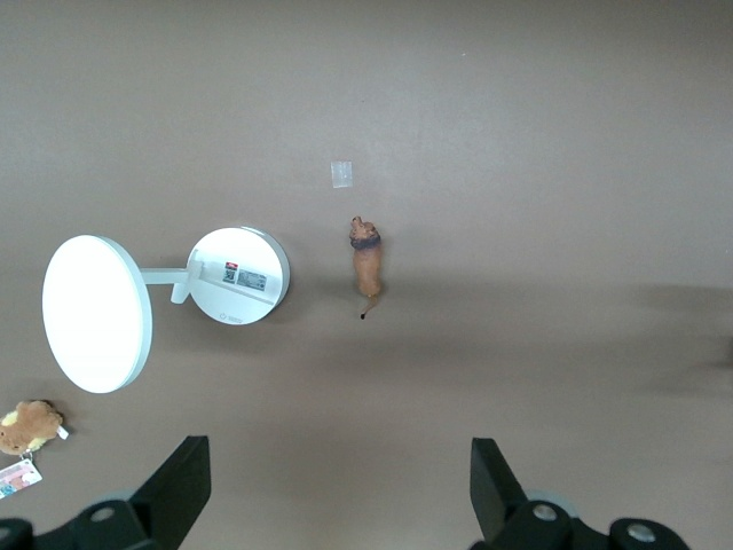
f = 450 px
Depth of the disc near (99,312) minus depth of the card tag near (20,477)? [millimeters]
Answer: Depth difference is -297mm.
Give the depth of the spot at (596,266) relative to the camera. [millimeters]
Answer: Somewhere near 537mm.
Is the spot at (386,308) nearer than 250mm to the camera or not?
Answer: no
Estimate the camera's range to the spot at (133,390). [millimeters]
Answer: 601mm or so.
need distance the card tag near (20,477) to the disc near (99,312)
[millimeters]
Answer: They're about 491mm apart.
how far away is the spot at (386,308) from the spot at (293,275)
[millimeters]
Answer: Around 124mm.
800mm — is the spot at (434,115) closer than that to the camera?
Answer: yes
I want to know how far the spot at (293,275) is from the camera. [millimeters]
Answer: It's 561mm away.
